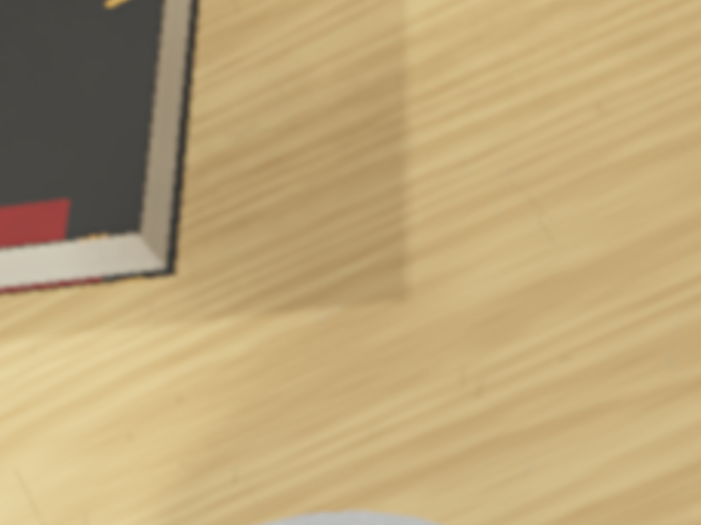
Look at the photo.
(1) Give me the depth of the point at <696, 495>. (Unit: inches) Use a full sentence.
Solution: The distance from the camera to the point at <696, 495> is 9.3 in.
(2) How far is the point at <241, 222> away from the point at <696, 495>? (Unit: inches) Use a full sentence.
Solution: The segment joining the point at <241, 222> and the point at <696, 495> has a length of 3.9 in.
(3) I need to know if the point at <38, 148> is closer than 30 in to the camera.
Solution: Yes.
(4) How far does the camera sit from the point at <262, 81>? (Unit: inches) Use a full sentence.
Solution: The point at <262, 81> has a depth from the camera of 11.7 in.
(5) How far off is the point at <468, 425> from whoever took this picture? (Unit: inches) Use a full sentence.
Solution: The point at <468, 425> has a depth from the camera of 9.9 in.
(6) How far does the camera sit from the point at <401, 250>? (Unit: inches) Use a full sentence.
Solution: Along the camera's viewing axis, the point at <401, 250> is 10.6 in out.
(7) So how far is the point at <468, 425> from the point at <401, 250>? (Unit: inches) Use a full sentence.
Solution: distance from the point at <468, 425> to the point at <401, 250> is roughly 1.5 in
